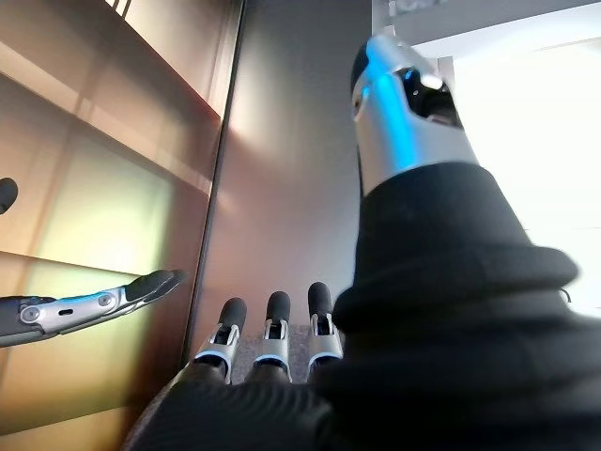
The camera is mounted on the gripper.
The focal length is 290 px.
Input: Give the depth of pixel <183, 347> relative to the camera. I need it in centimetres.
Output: Its depth is about 130.3cm.
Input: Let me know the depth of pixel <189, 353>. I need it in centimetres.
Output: Estimated at 130.8cm.
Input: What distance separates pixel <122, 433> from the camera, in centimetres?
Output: Around 102.9cm.
